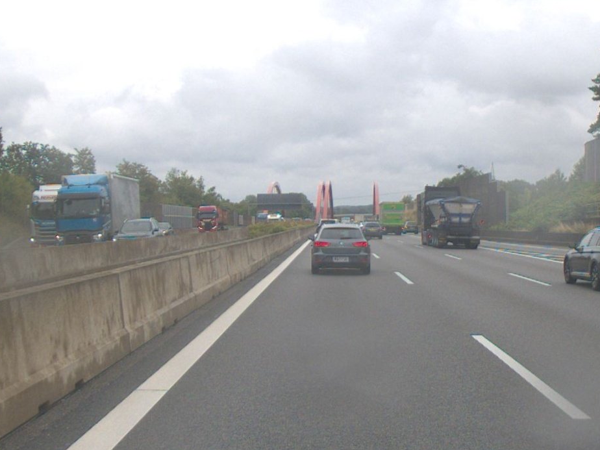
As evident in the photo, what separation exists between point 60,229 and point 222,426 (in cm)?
5838

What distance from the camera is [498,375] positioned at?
1038 cm

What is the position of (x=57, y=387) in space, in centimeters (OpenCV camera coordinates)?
(-200, 129, 880)

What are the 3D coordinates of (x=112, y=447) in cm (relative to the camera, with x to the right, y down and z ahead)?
(-124, 140, 702)

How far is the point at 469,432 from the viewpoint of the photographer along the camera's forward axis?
24.6ft

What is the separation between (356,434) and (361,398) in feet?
4.80

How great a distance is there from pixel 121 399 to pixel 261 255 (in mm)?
25307

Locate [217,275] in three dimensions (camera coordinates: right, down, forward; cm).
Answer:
(-167, 97, 2133)

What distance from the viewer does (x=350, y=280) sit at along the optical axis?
26773 millimetres

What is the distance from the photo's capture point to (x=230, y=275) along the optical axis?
23.6 metres

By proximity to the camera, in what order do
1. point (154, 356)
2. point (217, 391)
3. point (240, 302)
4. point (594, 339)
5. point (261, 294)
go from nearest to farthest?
point (217, 391) → point (154, 356) → point (594, 339) → point (240, 302) → point (261, 294)

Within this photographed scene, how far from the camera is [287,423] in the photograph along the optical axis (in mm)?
7825

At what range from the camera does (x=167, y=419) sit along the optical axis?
7.88 m

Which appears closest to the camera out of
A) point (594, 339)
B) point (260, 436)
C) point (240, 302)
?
point (260, 436)

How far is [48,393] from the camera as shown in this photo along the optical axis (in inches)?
333

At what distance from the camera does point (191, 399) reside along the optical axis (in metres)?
9.00

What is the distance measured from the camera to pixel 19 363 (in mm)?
7963

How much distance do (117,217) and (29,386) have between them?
162 feet

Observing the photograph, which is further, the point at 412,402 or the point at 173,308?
the point at 173,308

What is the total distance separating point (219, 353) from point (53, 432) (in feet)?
14.1

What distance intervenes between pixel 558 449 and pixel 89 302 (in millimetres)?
5199

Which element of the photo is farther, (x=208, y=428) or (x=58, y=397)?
(x=58, y=397)
